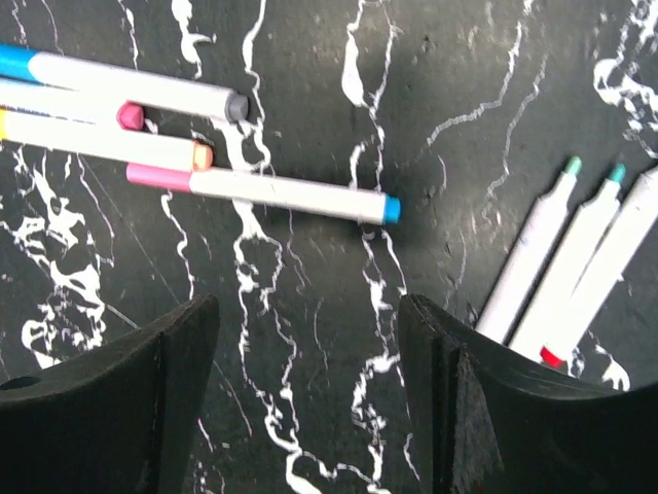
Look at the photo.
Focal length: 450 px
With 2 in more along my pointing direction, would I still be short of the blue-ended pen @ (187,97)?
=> Yes
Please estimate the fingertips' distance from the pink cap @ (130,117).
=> Close to 4.5 in.
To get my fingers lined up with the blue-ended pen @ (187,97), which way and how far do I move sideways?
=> Just about 2.0 in left.
